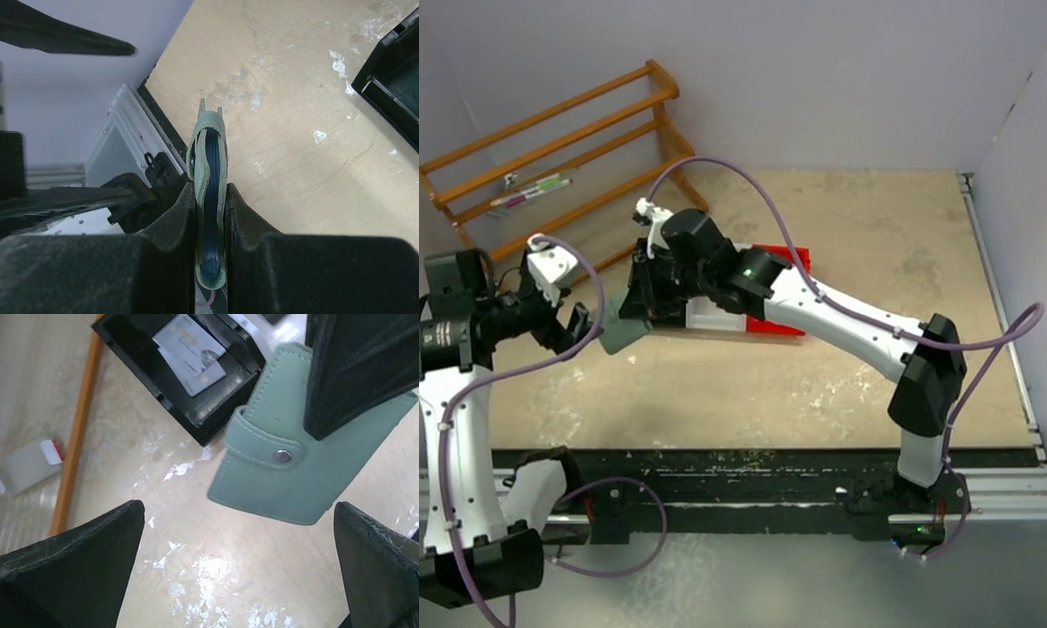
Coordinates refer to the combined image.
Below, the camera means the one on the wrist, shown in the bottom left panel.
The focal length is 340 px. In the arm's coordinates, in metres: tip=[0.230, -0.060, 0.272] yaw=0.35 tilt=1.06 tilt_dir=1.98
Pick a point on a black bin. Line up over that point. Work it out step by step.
Black bin: pixel (125, 336)
Where the gripper would land: (253, 516)
Error right in the image ≈ -0.174 m
Error up in the image ≈ 0.225 m
Image right, in the arm's axes = (cos(yaw), sin(yaw)) = (cos(0.35), sin(0.35)) = (0.939, 0.343)
Image up, in the arm's axes = (-sin(yaw), cos(yaw)) = (-0.343, 0.939)
Move = error right · image right + error up · image up = -0.174 · (0.939, 0.343) + 0.225 · (-0.343, 0.939) = (-0.241, 0.152) m
New position = tip + move = (0.230, -0.060) + (-0.241, 0.152) = (-0.011, 0.092) m
Length of the move = √((-0.241)² + 0.152²) = 0.285 m
Lined up before the move (within 0.02 m)? 0.285 ≥ 0.02, so no
